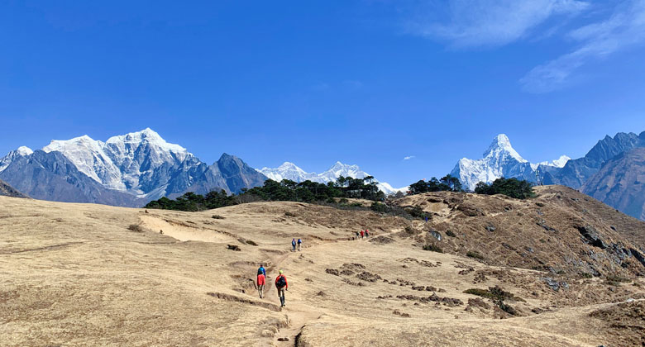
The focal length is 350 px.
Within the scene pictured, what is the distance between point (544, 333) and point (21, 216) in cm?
4069

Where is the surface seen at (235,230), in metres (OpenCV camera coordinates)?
(-12.45, 8.09, 49.38)

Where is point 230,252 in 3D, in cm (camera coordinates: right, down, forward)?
(-869, 744, 3259)

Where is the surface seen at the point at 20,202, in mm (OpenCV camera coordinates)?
(-33147, 3129, 37938)

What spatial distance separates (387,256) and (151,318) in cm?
3724

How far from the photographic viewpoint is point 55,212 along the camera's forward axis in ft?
115

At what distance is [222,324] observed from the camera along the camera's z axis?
14164mm

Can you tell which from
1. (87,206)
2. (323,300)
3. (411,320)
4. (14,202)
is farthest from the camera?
(87,206)

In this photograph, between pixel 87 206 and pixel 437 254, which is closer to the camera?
pixel 87 206

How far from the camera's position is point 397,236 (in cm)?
6712

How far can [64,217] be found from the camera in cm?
3359

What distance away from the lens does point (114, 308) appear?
14203 mm

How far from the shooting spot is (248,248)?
37.4 meters

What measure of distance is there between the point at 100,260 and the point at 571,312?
89.8 ft

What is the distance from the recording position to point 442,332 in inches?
529

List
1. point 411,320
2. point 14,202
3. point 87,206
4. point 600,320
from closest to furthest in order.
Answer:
point 600,320 < point 411,320 < point 14,202 < point 87,206

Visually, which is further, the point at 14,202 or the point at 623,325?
the point at 14,202

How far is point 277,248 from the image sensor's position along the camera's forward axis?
41.6 meters

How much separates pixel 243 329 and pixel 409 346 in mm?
6471

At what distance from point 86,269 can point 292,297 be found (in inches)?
486

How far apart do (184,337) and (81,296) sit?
5695mm

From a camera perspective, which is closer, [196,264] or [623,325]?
[623,325]

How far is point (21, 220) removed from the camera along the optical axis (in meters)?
30.3
